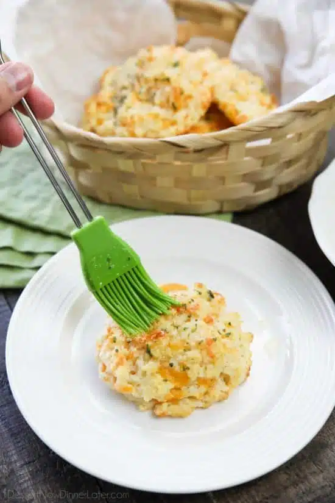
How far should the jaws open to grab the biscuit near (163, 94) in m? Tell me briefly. Around 0.070 m across.
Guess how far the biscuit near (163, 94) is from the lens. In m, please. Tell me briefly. It's about 0.584 m away.
